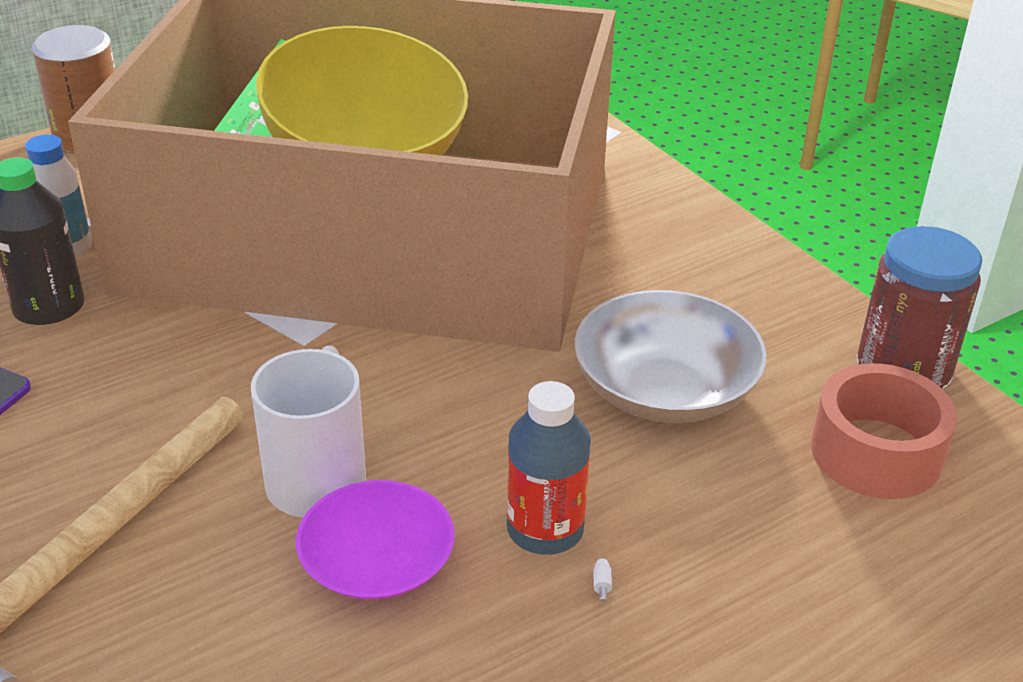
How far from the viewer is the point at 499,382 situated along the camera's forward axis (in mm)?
1052

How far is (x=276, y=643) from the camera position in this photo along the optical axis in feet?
2.772

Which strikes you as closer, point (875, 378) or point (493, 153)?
point (875, 378)

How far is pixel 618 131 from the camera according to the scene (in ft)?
4.513

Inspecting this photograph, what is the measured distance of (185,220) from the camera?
1.070 meters

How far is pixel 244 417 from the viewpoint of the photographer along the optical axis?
1.015m

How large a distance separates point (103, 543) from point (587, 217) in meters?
0.514

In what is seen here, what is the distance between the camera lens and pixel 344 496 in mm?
923

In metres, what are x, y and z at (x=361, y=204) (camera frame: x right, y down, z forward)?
(-0.118, -0.108, 1.029)

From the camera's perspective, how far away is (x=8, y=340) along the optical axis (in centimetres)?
108.4

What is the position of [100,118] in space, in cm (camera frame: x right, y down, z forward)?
(-33.5, -18.1, 106.3)

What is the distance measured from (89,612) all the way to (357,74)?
538 mm

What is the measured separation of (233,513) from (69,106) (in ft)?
1.803

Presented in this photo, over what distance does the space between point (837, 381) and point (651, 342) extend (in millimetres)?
165

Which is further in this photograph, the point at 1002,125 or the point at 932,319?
the point at 1002,125

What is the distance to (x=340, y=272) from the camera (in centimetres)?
107.5

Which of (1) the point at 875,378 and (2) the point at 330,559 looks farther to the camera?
(1) the point at 875,378
